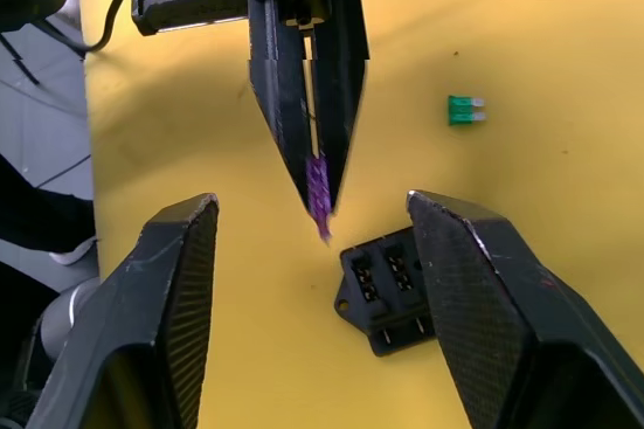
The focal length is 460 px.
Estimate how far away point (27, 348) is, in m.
0.386
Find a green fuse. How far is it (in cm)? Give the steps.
Pixel: (465, 109)
Opposite edges: (448, 110), (482, 110)
Apparent size = 482 - 448 = 34 px
Actual size ≈ 1.8 cm
Depth = focal length · actual size / apparent size = 460 · 1.8 / 34 = 24.4 cm
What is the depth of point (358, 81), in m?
0.128
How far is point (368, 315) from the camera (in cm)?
19.7
